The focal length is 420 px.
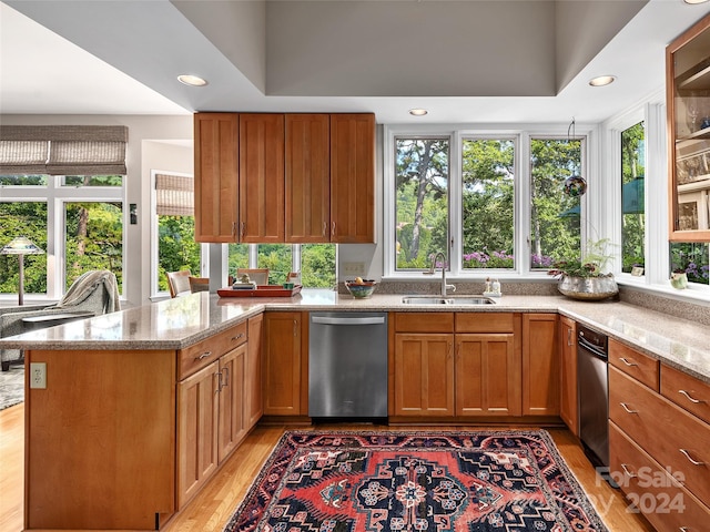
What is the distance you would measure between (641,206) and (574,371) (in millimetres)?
1410

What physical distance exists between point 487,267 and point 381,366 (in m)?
1.45

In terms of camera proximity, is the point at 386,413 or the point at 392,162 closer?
the point at 386,413

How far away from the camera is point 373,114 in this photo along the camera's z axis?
10.9ft

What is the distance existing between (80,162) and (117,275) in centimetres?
142

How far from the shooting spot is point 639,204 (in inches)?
124

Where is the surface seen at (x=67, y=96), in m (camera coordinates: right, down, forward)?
(-3.11, -1.83, 4.51)

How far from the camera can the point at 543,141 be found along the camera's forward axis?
3.71 meters

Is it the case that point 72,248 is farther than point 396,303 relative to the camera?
Yes

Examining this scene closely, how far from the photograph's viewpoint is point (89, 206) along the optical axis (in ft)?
17.3

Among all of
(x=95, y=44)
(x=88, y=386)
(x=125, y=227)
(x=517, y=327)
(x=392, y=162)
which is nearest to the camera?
(x=88, y=386)

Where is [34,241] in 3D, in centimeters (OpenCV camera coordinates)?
(-405, -32, 527)

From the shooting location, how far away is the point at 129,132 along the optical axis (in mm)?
5043

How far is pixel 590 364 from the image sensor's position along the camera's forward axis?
2.42 m

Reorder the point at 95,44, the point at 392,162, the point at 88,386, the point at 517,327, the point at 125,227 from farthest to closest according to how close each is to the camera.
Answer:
the point at 125,227, the point at 392,162, the point at 517,327, the point at 95,44, the point at 88,386

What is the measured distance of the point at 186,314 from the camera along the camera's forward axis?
2562 mm

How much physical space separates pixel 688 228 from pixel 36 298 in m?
6.53

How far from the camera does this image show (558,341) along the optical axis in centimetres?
291

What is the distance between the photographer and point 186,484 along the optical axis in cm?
192

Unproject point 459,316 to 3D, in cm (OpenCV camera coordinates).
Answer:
(74, 36, 296)

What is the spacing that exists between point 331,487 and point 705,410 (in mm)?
1699

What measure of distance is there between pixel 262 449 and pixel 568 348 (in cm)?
211

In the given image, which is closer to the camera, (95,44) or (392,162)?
(95,44)
